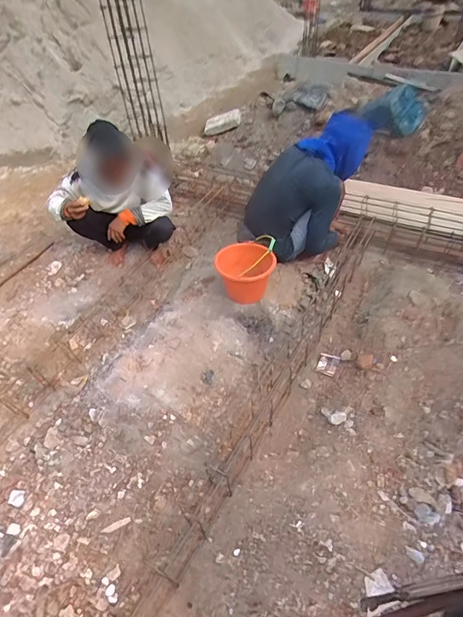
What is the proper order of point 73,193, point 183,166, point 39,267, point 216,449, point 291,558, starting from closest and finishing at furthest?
point 291,558 < point 216,449 < point 73,193 < point 39,267 < point 183,166

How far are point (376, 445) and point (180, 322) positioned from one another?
948 mm

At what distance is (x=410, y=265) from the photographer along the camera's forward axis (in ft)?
6.75

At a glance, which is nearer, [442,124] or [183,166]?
[442,124]

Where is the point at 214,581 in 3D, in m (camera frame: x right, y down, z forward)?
(-0.054, 0.851, 1.235)

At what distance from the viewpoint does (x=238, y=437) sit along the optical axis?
1.52 m

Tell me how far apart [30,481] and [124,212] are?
120.1cm

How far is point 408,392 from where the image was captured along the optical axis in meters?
1.51

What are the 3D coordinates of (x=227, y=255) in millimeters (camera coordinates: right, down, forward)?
(-16, -232, 1742)

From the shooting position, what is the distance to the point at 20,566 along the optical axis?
1.21 meters

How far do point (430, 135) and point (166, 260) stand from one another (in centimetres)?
166.8

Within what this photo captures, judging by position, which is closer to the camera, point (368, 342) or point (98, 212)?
point (368, 342)

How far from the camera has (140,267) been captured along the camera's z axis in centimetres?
209.3

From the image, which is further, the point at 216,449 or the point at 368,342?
the point at 368,342

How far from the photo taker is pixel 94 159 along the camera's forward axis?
179.0 centimetres

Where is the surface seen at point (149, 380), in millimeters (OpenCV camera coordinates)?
(-329, 288, 1586)

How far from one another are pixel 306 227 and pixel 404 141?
0.94 m

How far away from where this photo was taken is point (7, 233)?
7.790 feet

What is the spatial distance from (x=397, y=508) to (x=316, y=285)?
102.4cm

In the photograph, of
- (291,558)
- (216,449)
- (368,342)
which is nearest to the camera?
(291,558)

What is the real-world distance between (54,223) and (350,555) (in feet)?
7.33

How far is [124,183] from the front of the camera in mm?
1869

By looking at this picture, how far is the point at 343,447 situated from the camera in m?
1.40
